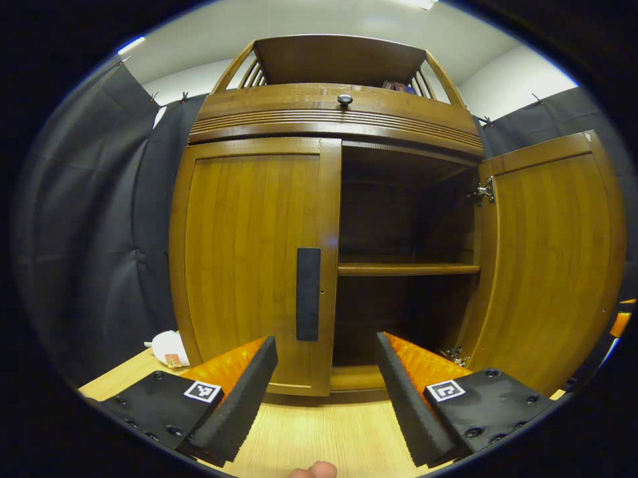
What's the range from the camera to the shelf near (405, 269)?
The estimated depth of the shelf near (405, 269) from the camera is 30.6 centimeters.
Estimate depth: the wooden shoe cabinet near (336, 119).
The camera sees the wooden shoe cabinet near (336, 119) at a depth of 29.9 centimeters.
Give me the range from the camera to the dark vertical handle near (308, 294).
In this image, the depth of the dark vertical handle near (308, 294) is roughly 26.9 centimeters.
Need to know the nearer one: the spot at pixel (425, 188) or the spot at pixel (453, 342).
The spot at pixel (425, 188) and the spot at pixel (453, 342) differ in depth, and the closer of them is the spot at pixel (453, 342).
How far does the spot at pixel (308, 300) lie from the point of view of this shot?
The estimated depth of the spot at pixel (308, 300) from the camera is 26.8 centimeters.
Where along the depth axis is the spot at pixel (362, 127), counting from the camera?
The estimated depth of the spot at pixel (362, 127) from the camera is 29.8 centimeters.
